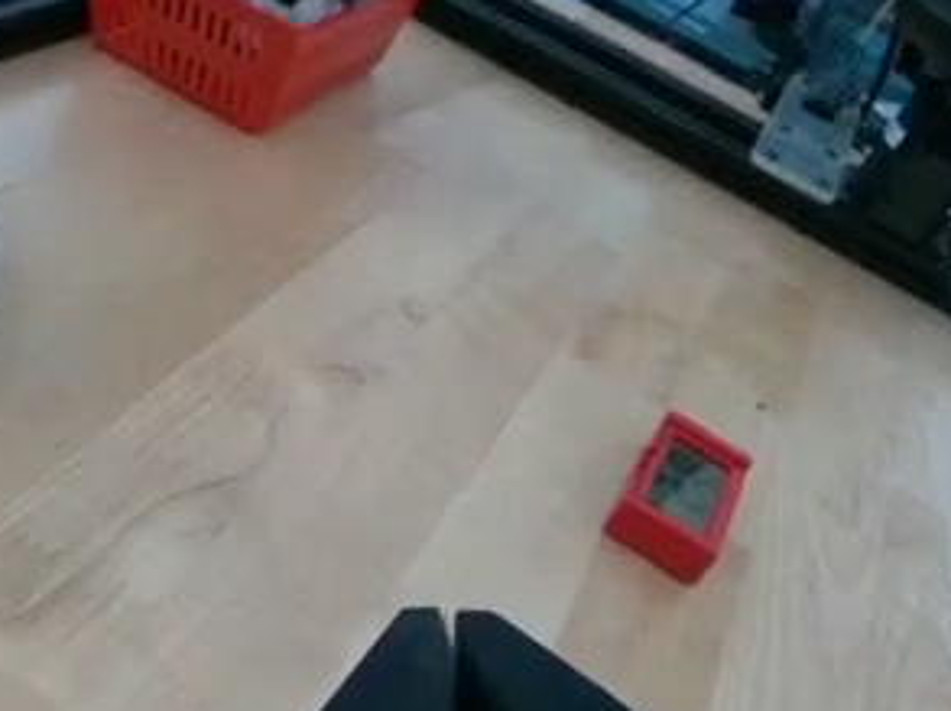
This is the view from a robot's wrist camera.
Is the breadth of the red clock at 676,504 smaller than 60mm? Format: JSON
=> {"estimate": true}
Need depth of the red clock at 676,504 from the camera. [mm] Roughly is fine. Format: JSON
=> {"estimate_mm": 344}
